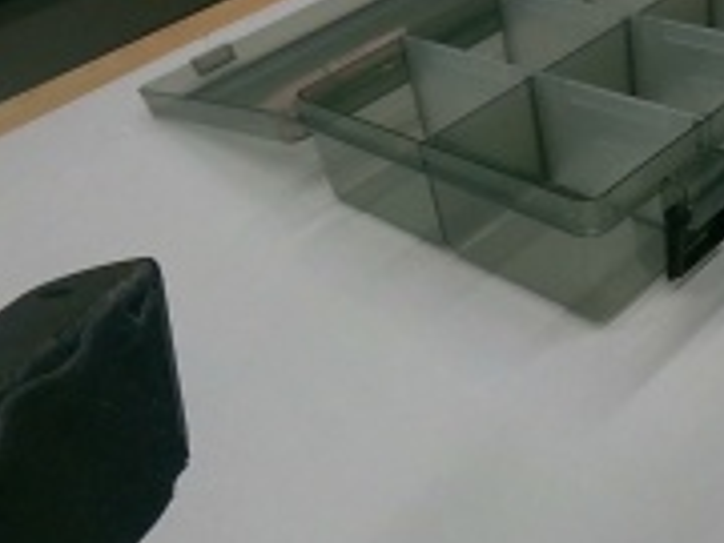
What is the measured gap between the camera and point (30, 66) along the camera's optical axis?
5.775 feet

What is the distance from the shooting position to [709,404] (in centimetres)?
19.8

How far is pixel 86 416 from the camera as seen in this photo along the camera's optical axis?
0.271 ft

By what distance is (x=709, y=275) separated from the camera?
23.7 cm

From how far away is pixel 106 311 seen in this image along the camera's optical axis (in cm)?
8.7

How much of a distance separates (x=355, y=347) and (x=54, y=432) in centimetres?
17.5

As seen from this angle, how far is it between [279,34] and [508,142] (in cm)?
21.0

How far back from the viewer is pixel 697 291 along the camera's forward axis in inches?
9.17

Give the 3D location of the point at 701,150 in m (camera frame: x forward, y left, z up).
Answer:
(0.223, -0.090, 0.033)

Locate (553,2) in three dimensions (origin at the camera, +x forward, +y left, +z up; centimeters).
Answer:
(31.3, -6.9, 9.7)

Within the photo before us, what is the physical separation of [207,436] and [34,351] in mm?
162

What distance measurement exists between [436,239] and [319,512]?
107 mm

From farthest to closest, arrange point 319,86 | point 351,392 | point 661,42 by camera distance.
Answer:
point 319,86 → point 661,42 → point 351,392

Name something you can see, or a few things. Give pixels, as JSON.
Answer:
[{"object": "box", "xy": [617, 94]}]

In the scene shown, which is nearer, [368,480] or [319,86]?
[368,480]

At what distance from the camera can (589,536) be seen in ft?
0.583

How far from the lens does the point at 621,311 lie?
234mm

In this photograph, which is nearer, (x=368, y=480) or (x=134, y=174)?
(x=368, y=480)
